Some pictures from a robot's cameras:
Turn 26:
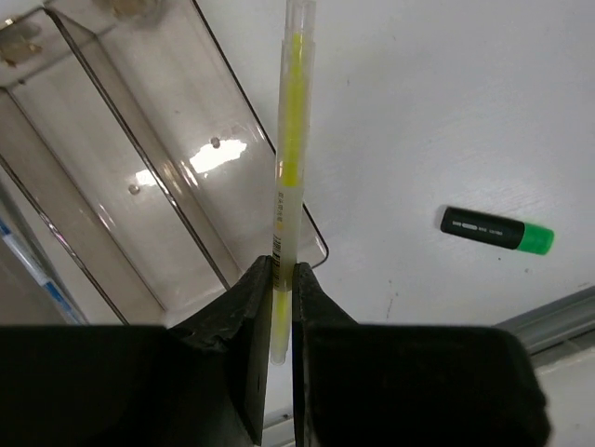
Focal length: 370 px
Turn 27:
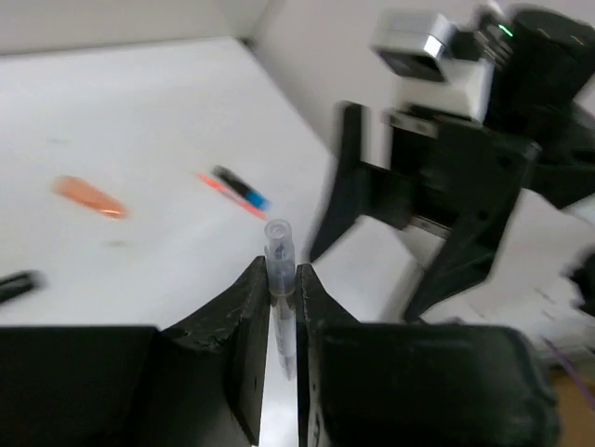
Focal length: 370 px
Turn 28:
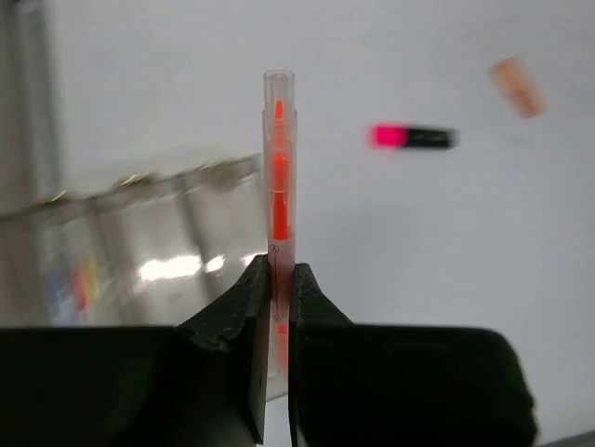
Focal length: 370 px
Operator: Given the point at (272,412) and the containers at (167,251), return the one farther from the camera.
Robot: the containers at (167,251)
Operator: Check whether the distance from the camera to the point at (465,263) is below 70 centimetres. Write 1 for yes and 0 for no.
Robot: 1
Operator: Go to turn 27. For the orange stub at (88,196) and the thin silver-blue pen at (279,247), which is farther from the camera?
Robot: the orange stub
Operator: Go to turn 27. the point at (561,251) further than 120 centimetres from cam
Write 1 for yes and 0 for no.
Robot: 0
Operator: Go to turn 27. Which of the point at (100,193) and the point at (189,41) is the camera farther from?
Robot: the point at (189,41)
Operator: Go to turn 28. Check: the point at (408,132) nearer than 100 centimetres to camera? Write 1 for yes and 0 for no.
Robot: 1
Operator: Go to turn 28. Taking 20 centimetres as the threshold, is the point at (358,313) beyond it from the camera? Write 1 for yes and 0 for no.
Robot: 1
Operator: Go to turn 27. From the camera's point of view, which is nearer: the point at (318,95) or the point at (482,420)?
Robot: the point at (482,420)
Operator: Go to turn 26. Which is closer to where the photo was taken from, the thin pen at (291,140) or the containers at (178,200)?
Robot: the thin pen
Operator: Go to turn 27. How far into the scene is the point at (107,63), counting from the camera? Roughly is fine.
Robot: 61 centimetres
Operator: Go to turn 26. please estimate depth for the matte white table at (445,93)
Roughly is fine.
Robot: 31 centimetres
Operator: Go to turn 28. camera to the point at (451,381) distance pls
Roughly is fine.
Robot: 3 centimetres
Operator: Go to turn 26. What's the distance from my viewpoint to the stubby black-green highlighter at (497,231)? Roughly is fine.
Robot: 33 centimetres
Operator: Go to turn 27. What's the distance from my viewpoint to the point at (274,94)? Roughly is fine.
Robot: 86 centimetres
